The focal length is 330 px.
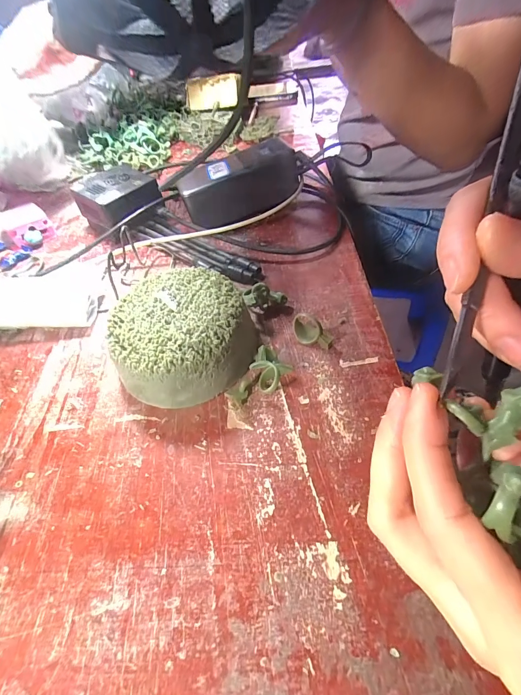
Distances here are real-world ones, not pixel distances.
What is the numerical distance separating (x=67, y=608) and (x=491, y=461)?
0.21 metres

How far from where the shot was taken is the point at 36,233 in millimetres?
393

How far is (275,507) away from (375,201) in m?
0.59

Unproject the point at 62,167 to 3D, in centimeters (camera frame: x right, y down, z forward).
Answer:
(-25.1, -22.8, 42.0)

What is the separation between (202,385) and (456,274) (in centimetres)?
16.5

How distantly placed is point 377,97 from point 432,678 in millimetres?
472

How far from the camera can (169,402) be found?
23.5 centimetres

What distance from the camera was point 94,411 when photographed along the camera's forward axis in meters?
0.24

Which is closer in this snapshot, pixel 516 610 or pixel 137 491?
pixel 516 610

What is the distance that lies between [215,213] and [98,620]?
35.7 centimetres

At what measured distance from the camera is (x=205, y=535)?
185mm

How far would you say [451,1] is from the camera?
0.37 metres

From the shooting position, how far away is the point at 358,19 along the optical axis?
0.30 meters

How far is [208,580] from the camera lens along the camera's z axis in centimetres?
17.1

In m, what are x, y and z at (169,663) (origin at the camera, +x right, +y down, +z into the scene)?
(-0.042, 0.145, 0.152)

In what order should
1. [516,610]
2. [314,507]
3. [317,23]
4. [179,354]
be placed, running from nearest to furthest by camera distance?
[516,610]
[314,507]
[179,354]
[317,23]

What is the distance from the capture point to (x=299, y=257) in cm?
33.6

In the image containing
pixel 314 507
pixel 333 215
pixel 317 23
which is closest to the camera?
pixel 314 507

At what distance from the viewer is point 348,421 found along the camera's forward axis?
220mm

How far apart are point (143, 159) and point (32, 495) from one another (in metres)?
0.47

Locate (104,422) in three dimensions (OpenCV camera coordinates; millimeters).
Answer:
(-112, 54, 238)

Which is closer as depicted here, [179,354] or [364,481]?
[364,481]

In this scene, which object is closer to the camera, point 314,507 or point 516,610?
point 516,610
